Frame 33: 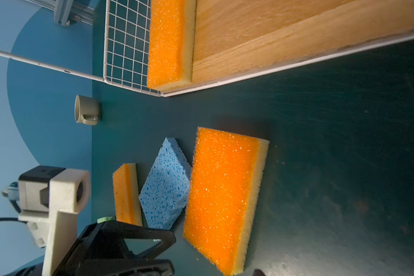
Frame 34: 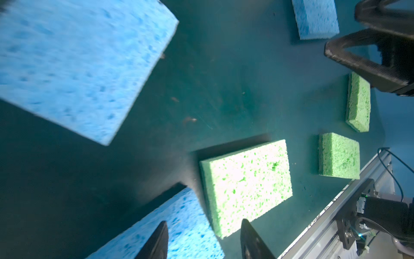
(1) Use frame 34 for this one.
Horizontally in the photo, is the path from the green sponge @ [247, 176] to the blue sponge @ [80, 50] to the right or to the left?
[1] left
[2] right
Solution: [1]
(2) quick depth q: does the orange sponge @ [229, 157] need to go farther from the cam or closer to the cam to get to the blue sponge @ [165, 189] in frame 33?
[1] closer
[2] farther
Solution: [2]
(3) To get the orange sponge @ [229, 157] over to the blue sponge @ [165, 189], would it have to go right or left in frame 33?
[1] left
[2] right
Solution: [1]
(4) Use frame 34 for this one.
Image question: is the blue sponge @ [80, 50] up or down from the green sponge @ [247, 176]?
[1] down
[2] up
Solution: [2]
